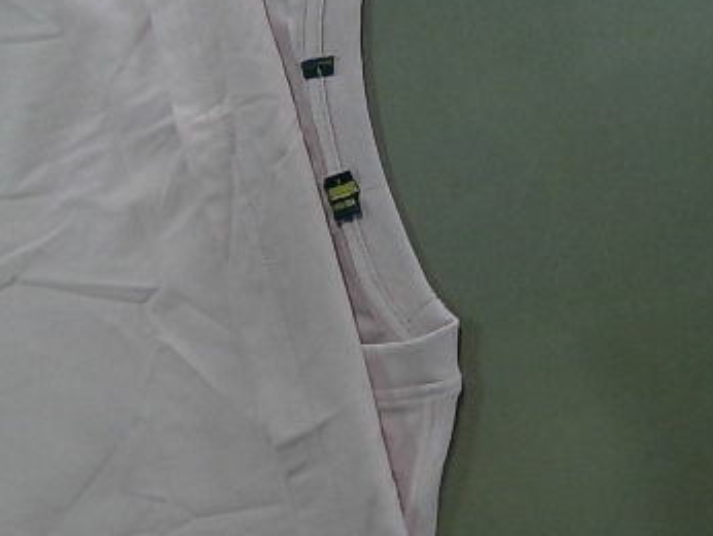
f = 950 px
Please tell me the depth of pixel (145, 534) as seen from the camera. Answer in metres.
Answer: 0.381 metres
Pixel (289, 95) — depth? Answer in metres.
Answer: 0.361 metres
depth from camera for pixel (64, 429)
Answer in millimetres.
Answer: 400 millimetres
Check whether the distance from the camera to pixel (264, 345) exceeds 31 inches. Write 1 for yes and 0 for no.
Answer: 0
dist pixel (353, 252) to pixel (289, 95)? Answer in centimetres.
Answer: 6.6 centimetres
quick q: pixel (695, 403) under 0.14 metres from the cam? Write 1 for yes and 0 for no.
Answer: 0
